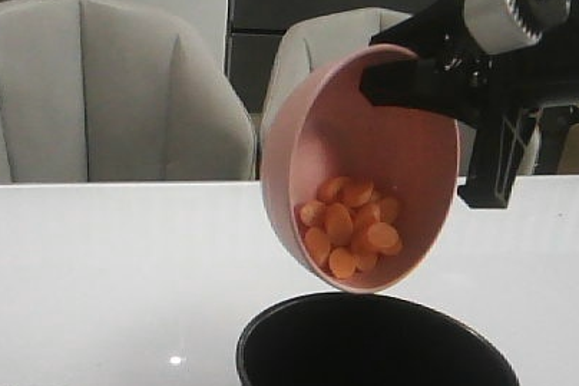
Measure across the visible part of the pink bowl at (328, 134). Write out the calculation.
Physical size ~ 12.5 cm
Opposite edges: (306, 78), (417, 263)
Size in the image = sqrt((417 - 306)**2 + (263 - 78)**2) = 216 px
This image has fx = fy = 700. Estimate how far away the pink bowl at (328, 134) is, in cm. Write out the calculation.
Depth = focal length * physical size / size in the image = 700 * 12.5 / 216 = 40.5 cm
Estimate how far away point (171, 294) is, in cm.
65.5
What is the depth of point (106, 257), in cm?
70.9
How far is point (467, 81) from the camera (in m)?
0.348
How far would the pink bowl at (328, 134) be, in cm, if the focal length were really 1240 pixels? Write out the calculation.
Depth = focal length * physical size / size in the image = 1240 * 12.5 / 216 = 71.8 cm
